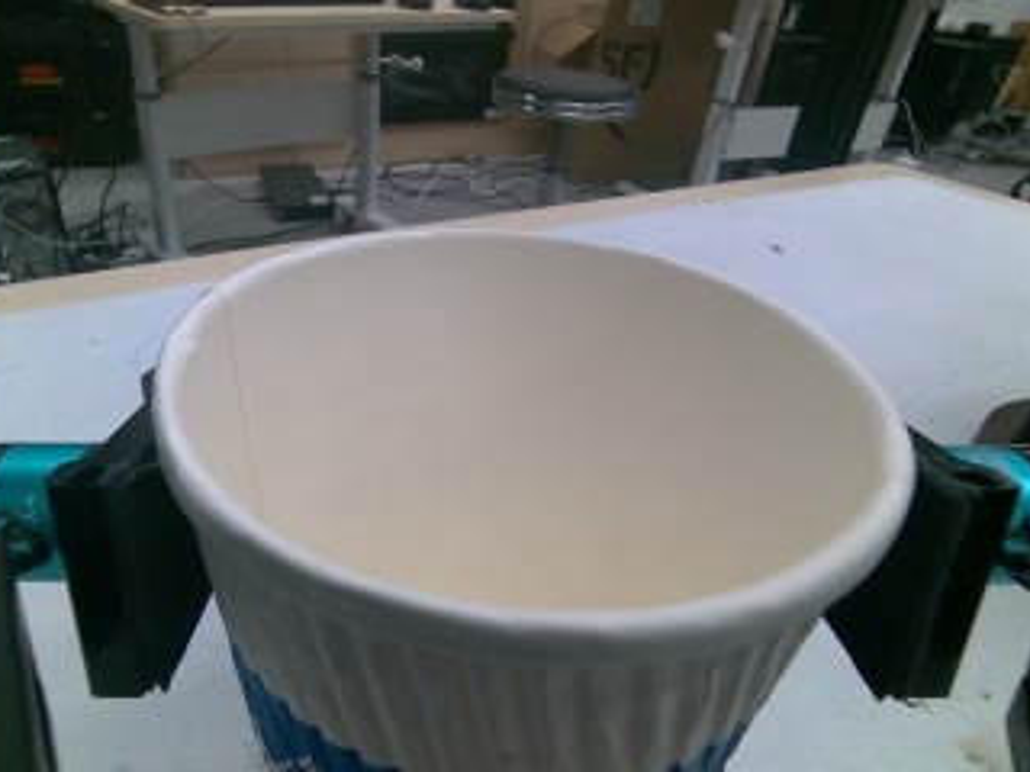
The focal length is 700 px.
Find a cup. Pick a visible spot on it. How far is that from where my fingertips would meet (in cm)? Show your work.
Where the fingertips would meet: pixel (491, 431), depth: about 11.4 cm
Cup: pixel (523, 516), depth: about 10.6 cm
Ahead = object depth - fingertip depth = 10.6 - 11.4 = -0.8 cm
Right of the fingertips: about 0.4 cm
Down from the fingertips: about 1.2 cm
Straight-line distance = sqrt(ahead^2 + right^2 + down^2) = sqrt((-0.8)^2 + 0.4^2 + 1.2^2) = 1.5 cm
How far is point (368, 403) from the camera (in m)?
0.102
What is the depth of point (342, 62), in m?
2.036
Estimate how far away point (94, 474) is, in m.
0.070
